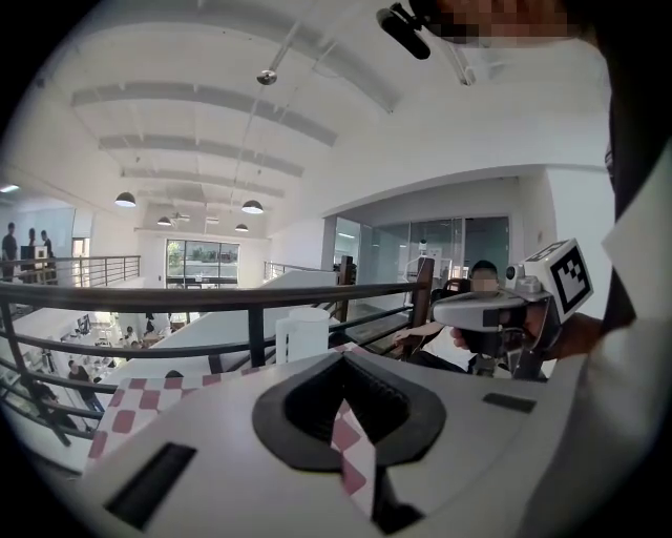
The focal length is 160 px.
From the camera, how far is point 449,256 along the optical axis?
2970mm

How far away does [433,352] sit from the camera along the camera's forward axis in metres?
0.951

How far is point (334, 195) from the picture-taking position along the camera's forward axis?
9.332 feet

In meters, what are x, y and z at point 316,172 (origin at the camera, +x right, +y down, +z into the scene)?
(-0.532, -2.366, 3.430)

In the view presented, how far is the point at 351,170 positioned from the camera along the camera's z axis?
2.475 metres

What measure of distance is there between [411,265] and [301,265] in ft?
9.588

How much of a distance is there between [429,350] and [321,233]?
3.198 m

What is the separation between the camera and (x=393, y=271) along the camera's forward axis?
4.210m

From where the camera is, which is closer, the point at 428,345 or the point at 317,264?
the point at 428,345

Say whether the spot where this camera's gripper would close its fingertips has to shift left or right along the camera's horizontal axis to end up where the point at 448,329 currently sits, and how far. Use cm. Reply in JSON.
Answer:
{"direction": "right", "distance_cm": 84.0}

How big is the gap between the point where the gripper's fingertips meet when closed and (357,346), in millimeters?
739

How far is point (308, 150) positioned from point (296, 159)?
0.502 metres

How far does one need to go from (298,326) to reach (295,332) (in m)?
0.024

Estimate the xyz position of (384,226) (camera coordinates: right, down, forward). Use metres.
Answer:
(1.317, -1.271, 4.320)

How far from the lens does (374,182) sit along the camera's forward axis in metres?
2.082

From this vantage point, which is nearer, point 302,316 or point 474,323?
point 474,323

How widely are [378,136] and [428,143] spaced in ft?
3.073

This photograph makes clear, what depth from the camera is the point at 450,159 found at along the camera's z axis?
48.89 inches

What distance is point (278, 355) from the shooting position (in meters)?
0.401

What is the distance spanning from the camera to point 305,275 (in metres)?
2.348

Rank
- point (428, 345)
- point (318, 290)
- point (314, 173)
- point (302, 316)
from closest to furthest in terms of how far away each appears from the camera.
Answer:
1. point (302, 316)
2. point (318, 290)
3. point (428, 345)
4. point (314, 173)

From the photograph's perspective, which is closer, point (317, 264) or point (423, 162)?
point (423, 162)

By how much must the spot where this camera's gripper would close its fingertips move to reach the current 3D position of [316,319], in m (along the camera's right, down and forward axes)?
(-0.075, 0.096, 0.354)

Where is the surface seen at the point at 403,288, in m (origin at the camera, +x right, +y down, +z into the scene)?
(0.536, 0.145, 1.244)

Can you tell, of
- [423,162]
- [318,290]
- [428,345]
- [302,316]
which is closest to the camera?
[302,316]

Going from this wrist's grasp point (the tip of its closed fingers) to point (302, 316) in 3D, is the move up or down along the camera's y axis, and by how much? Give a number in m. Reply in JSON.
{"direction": "down", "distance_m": 0.090}

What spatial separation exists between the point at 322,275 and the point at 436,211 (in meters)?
2.825
